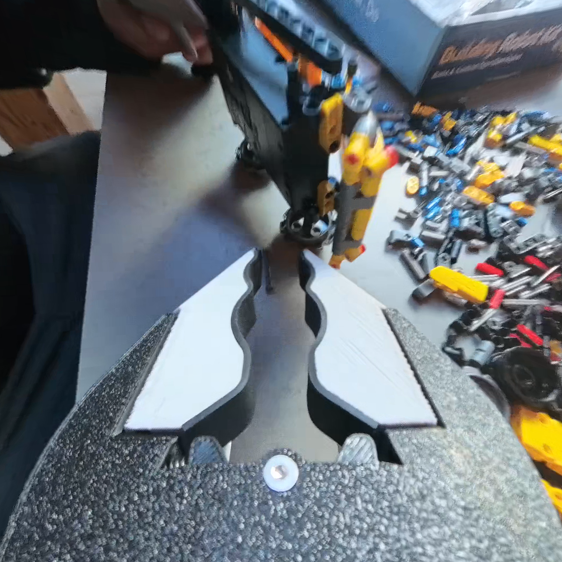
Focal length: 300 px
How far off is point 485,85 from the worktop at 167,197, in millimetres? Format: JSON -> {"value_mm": 337}
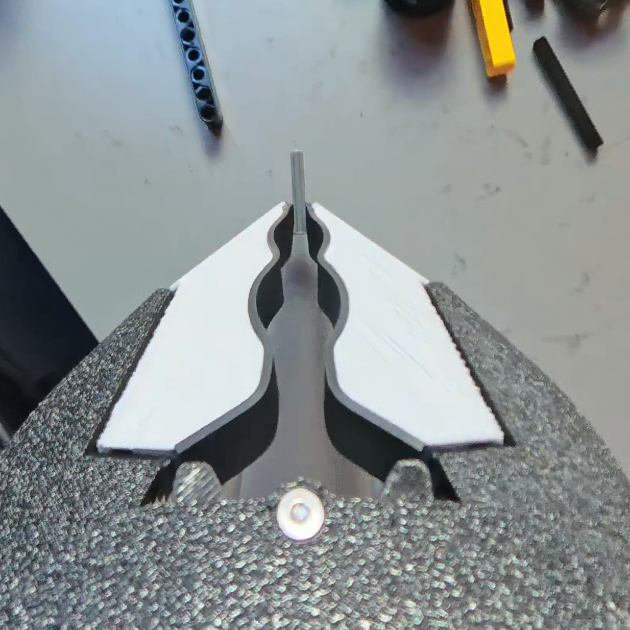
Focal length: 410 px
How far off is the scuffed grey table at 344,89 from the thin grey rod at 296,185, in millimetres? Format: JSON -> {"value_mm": 46}
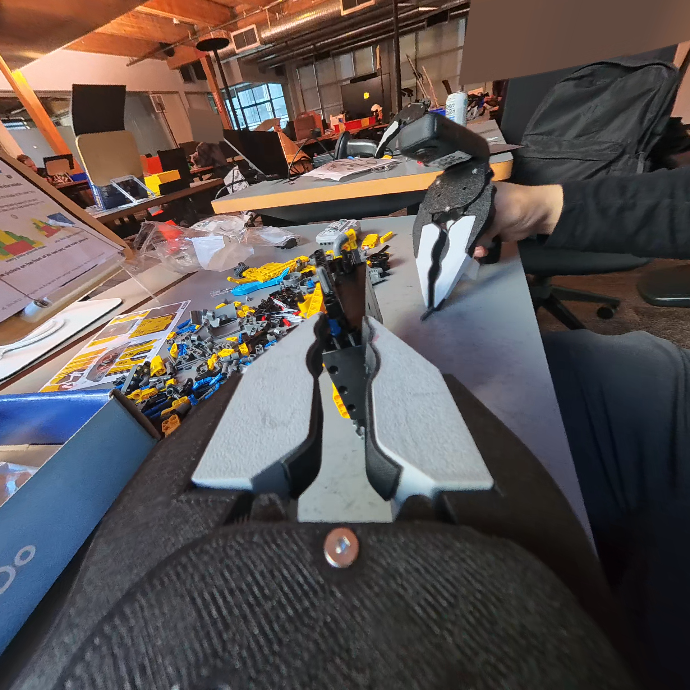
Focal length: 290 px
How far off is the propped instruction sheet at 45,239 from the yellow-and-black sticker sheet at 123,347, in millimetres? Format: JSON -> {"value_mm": 212}
